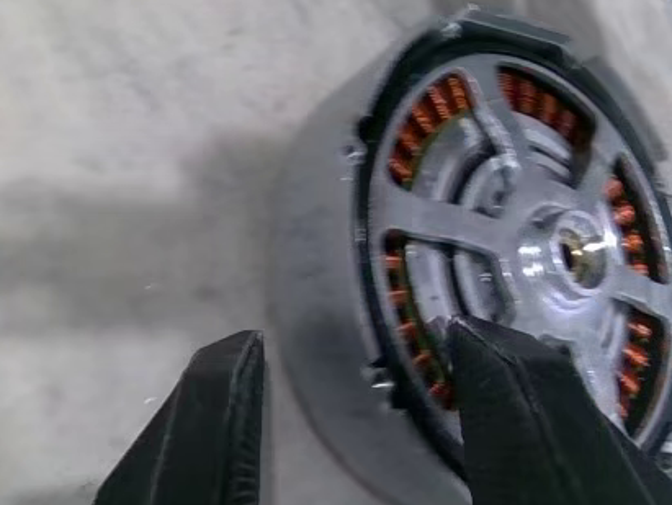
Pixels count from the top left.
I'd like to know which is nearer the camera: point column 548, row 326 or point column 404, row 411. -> Point column 404, row 411
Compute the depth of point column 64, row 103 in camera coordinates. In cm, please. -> 11.3 centimetres
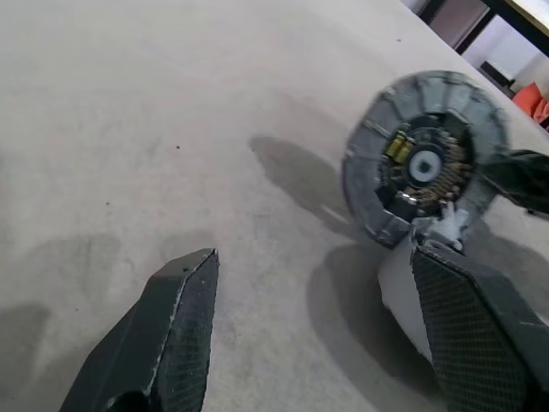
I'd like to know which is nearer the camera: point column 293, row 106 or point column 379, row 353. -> Point column 379, row 353
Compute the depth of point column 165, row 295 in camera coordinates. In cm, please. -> 7.5 centimetres
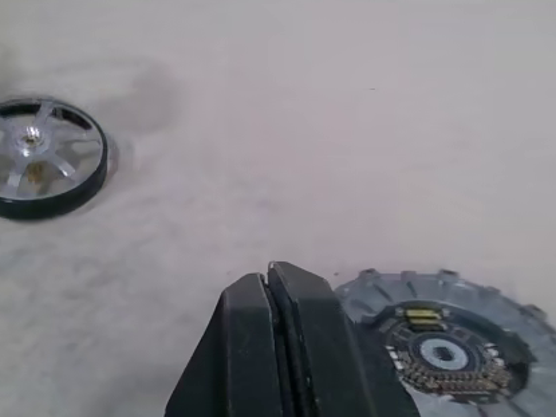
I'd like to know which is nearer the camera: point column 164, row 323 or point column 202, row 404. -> Point column 202, row 404
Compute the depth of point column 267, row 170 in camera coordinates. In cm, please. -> 27.6 centimetres
